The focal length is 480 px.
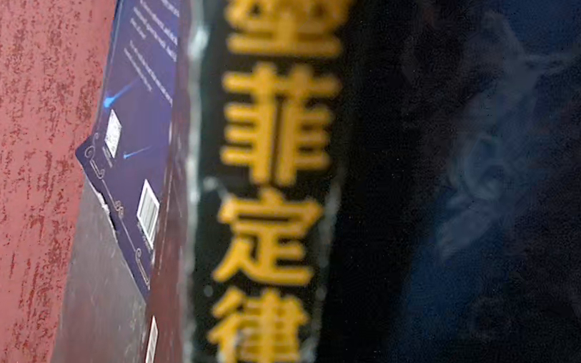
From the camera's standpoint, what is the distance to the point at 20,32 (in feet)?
1.564

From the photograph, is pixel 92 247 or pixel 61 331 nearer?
pixel 92 247

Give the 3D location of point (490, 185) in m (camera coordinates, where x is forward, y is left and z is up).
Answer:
(0.105, -0.039, -0.001)

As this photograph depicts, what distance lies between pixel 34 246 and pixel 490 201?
2.032 ft

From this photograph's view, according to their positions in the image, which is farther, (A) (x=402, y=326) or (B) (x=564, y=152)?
(A) (x=402, y=326)

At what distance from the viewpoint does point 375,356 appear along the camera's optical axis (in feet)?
0.410

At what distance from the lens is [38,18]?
0.480 m

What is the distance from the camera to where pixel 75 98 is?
0.537 m

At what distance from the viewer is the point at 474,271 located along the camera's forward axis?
0.107m

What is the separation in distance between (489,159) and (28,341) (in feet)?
2.365

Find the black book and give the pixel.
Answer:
(274,183)

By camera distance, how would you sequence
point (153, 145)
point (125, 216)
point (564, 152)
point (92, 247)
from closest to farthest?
point (564, 152) → point (153, 145) → point (125, 216) → point (92, 247)

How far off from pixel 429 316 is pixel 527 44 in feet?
0.185

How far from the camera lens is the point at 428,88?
0.117 meters

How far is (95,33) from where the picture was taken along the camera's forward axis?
1.702ft

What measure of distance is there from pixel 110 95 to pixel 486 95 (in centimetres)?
24.3

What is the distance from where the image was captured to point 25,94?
0.504 m

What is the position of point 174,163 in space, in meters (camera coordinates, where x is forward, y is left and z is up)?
(0.213, 0.054, 0.008)
